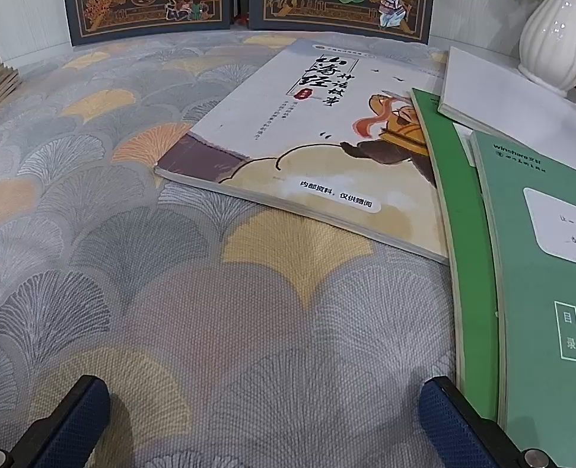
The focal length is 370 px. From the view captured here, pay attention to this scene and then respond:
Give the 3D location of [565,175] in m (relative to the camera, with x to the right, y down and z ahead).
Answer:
(0.166, -0.039, 0.174)

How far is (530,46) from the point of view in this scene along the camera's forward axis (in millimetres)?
335

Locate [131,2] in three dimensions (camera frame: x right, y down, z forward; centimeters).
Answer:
(-16.6, -26.5, 32.7)

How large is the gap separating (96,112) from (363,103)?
175 millimetres

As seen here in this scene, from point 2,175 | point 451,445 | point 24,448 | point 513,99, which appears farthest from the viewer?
point 513,99

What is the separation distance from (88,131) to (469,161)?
8.65 inches

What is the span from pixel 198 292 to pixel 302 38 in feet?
0.894

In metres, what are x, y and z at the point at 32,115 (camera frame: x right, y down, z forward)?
(-0.191, -0.097, 0.223)

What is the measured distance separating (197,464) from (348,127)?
0.174 meters

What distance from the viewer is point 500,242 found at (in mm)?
137

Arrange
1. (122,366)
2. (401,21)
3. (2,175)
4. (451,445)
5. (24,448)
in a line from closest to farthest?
(24,448), (451,445), (122,366), (2,175), (401,21)

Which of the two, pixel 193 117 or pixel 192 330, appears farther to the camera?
pixel 193 117

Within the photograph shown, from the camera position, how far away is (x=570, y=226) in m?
0.146

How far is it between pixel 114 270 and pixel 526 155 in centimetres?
22.3

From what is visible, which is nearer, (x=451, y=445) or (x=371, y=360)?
(x=451, y=445)

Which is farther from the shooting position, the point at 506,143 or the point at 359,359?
the point at 506,143

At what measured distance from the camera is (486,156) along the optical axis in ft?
0.578

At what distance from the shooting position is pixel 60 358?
10.5 centimetres

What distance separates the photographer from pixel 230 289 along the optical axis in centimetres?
12.8

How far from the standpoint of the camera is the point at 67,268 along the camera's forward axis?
13.1cm

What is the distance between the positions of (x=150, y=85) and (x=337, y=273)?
0.662 feet

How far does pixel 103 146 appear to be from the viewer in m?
0.187

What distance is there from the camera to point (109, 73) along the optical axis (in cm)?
27.1
